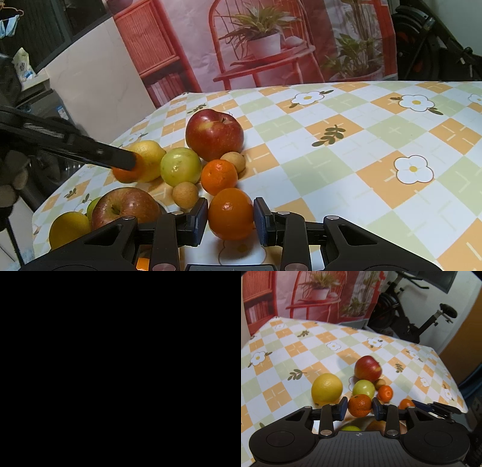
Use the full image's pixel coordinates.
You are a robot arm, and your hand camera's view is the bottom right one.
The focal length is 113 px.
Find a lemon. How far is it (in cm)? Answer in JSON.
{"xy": [327, 387], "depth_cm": 18.1}
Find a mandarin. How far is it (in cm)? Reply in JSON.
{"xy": [360, 405], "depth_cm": 13.9}
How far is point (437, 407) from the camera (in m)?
0.204
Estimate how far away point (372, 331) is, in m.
1.341
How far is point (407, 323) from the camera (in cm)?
98.1
